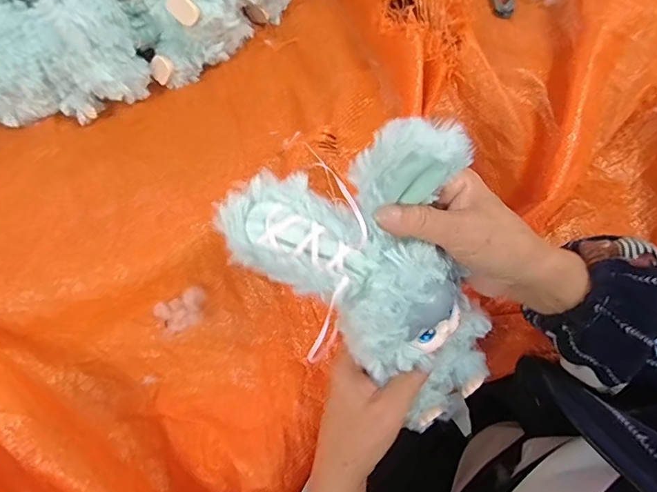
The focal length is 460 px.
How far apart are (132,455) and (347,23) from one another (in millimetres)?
433

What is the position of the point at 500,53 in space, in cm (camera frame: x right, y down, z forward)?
(16.2, -18.0, 42.0)

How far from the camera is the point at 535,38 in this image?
16.85 inches

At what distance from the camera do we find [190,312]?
387mm

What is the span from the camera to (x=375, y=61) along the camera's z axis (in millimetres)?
427

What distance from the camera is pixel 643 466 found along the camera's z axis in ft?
0.763

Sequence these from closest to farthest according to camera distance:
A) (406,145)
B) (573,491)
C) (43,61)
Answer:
1. (406,145)
2. (573,491)
3. (43,61)

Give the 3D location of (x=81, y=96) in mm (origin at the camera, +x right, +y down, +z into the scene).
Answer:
(-209, -127, 411)

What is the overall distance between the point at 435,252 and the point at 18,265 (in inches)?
12.82

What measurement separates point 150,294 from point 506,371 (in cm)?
31.9

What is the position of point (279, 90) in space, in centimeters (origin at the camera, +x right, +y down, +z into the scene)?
(-4.3, -14.1, 42.3)

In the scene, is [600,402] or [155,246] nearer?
[600,402]

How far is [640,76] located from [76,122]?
20.62 inches

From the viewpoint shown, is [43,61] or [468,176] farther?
[43,61]

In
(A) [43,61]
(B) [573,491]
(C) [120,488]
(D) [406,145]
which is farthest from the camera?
(A) [43,61]

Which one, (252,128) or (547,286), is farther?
(252,128)

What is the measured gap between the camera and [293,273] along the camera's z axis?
11.08 inches

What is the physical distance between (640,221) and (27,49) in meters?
0.648

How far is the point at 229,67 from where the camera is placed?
0.435m

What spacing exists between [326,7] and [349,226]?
28.4cm

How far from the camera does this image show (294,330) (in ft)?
1.282

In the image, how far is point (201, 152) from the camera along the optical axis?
408 mm

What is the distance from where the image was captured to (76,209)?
0.400 metres
